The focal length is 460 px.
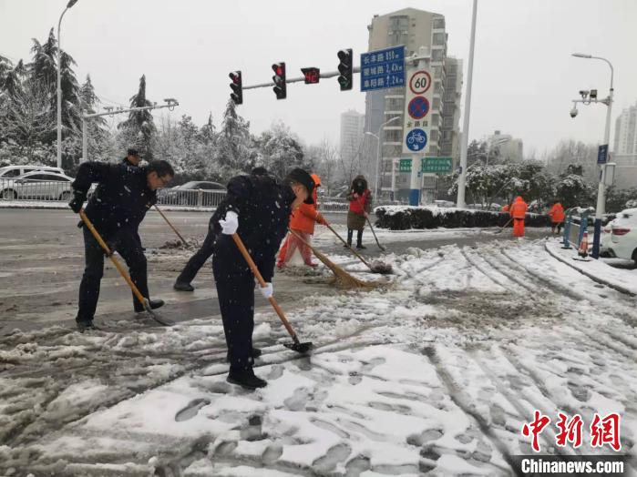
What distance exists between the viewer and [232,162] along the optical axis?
42.0 m

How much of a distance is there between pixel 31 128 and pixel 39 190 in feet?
49.3

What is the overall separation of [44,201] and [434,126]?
55.7m

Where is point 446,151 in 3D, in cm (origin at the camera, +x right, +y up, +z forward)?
(2213, 1499, 7885)

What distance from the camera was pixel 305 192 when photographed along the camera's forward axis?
323cm

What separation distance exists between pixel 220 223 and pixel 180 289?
3.32 m

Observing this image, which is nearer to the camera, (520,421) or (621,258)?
(520,421)

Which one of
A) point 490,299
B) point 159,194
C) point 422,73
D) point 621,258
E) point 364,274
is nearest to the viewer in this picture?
point 490,299

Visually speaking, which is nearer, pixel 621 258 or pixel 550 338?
pixel 550 338

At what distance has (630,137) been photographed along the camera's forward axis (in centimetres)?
6037

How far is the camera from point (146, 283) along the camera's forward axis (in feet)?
15.4

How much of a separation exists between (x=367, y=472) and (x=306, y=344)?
156cm

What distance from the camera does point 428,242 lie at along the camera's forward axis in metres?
13.1

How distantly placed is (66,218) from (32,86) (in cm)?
2460

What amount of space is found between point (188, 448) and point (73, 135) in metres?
39.0

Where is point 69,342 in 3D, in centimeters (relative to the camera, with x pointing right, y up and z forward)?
(-201, -84, 371)

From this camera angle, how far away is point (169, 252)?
898 centimetres

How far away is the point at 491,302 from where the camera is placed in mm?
5982

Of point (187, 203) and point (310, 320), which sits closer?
point (310, 320)

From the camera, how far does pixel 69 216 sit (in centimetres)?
1541

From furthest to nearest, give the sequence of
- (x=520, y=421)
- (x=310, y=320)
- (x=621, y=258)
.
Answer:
(x=621, y=258) > (x=310, y=320) > (x=520, y=421)

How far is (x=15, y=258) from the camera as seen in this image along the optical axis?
24.6ft

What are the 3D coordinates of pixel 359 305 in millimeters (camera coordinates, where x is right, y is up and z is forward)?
(487, -796, 5441)
